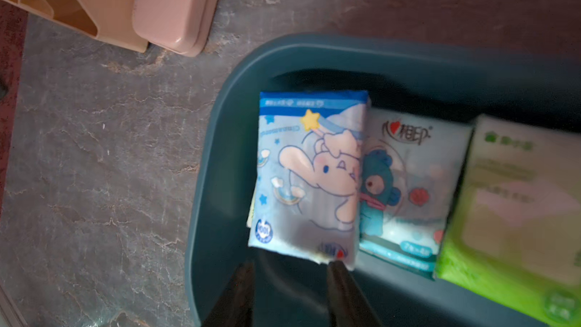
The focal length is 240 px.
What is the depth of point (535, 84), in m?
0.07
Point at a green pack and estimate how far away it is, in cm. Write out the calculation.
Position in the image: (529, 211)
Endpoints: (512, 308), (562, 132)
Apparent size = √((562 - 512)² + (308 - 132)²) = 183 px
Real size ≈ 7.0 cm
Distance = focal length × real size / apparent size = 240 × 7.0 / 183 = 9.2 cm
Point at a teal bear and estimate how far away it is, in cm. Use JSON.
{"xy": [375, 188], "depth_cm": 12.3}
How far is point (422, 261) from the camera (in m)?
0.12
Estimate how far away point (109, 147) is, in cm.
27.7
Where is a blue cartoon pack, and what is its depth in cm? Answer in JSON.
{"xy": [310, 169], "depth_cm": 11.0}
